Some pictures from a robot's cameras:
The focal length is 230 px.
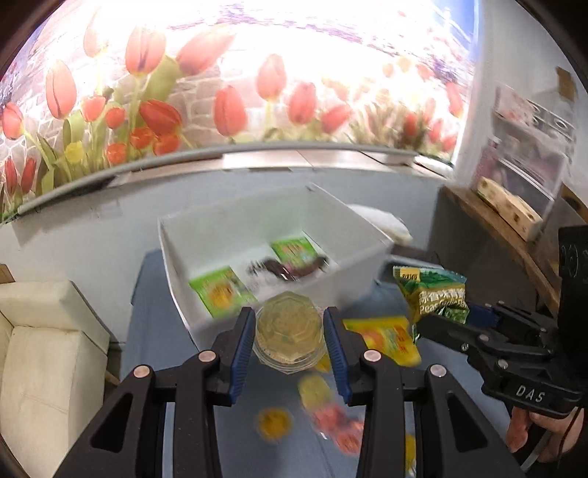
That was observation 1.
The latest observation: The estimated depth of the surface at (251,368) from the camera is 26.4 cm.
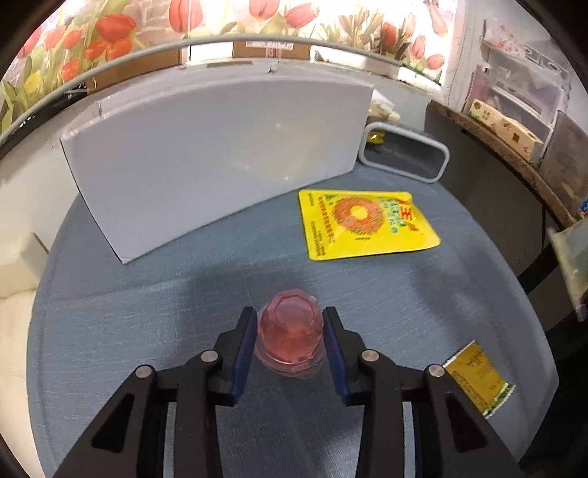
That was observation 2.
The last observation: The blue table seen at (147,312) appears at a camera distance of 13.4 cm.
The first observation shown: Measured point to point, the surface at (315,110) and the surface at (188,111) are 25.0 cm apart.
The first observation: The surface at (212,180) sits 44.1 cm from the camera.
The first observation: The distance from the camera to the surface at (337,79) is 35.3 cm.
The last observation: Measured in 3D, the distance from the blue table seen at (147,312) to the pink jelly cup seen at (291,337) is 10.5 cm.
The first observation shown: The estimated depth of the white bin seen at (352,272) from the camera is 27.6 cm.
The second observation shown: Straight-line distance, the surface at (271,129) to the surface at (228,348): 15.9 cm.
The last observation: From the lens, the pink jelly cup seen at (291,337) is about 10.9 cm away.
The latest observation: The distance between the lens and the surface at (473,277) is 18.1 cm.
